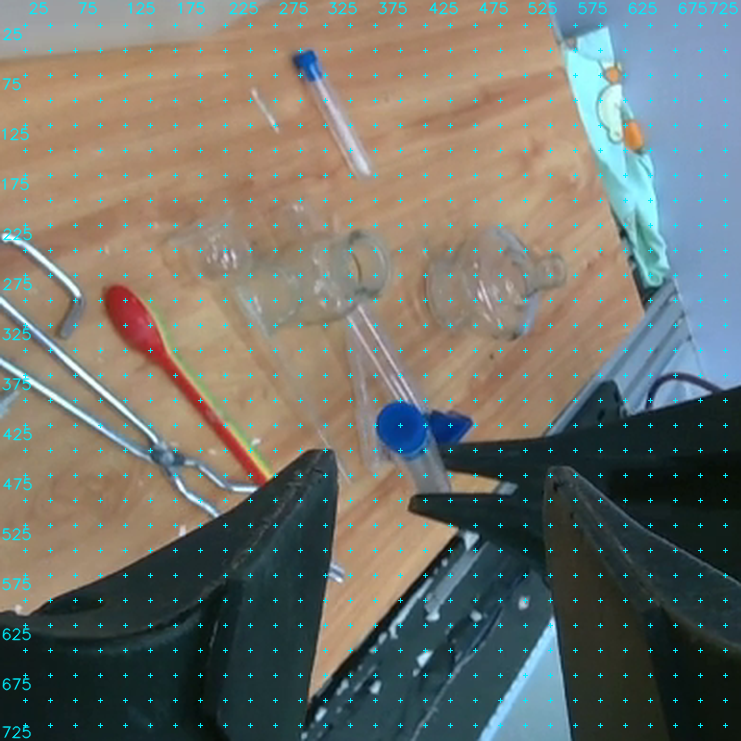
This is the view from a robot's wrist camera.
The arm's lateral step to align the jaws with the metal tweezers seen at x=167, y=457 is 5.1 inches to the left.
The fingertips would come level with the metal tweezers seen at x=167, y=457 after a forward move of 4.3 inches.
